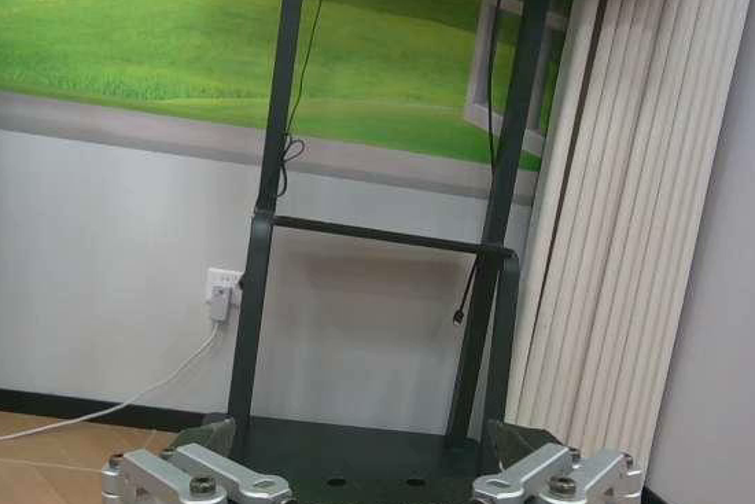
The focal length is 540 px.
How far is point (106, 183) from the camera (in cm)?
126.7
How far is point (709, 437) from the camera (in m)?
1.152
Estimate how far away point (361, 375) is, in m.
1.378
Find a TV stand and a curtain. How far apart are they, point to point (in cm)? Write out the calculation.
TV stand: pixel (378, 232), depth ≈ 100.9 cm
Curtain: pixel (618, 236), depth ≈ 119.4 cm
Difference in the image plane ≈ 55.2 cm
Depth difference = 119.4 - 100.9 = 18.5 cm
Total distance = sqrt(difference in the image plane^2 + depth difference^2) = sqrt(55.2^2 + 18.5^2) = 58.2 cm
